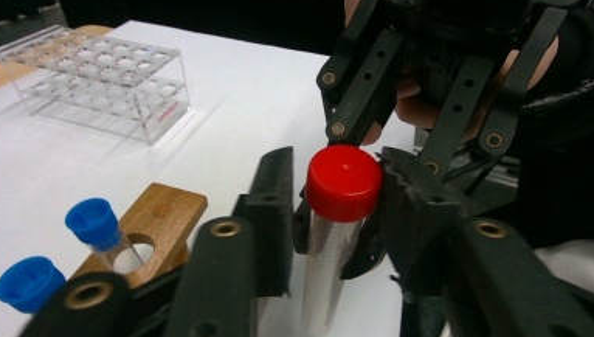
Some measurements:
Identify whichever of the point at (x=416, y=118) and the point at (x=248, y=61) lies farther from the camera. The point at (x=248, y=61)
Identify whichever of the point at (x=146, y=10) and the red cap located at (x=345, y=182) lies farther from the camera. The point at (x=146, y=10)
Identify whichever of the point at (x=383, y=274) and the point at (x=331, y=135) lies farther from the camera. The point at (x=383, y=274)
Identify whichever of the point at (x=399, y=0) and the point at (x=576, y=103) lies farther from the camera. The point at (x=576, y=103)
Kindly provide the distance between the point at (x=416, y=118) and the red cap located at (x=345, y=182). 11.8 centimetres
